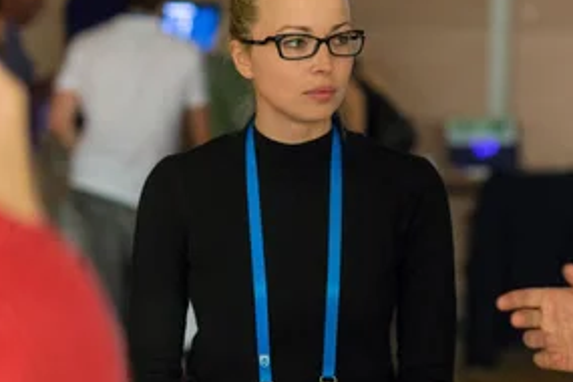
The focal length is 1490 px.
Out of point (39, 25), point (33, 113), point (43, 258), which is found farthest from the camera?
point (39, 25)

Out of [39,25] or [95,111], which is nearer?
[95,111]

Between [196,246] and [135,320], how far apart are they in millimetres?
153

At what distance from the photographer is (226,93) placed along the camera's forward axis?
530cm

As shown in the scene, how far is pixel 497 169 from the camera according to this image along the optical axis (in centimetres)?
700

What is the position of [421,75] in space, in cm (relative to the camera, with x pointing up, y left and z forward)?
(60, -70, 779)

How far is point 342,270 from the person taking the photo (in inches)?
84.6

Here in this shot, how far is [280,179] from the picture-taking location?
218cm

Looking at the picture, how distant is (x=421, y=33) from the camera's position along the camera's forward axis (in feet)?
25.5

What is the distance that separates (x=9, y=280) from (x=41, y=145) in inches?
217

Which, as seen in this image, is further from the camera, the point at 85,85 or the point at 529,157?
the point at 529,157

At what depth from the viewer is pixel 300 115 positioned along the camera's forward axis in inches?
85.7

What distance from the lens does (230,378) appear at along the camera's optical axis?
2147 mm

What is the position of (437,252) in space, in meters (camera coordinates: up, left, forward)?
(-0.09, -0.22, 2.21)

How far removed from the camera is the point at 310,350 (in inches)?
84.3

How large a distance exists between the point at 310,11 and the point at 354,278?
40 centimetres

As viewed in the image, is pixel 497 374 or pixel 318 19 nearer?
pixel 318 19

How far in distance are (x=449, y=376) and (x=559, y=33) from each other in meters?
5.81

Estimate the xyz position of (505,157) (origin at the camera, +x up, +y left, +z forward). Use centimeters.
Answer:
(16, -109, 738)

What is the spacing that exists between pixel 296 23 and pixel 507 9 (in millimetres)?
5754

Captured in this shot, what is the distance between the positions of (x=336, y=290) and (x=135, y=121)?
320 cm

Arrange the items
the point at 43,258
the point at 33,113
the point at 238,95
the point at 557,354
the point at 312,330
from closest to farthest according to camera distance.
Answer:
the point at 43,258 → the point at 557,354 → the point at 312,330 → the point at 238,95 → the point at 33,113

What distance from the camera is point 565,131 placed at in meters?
7.81
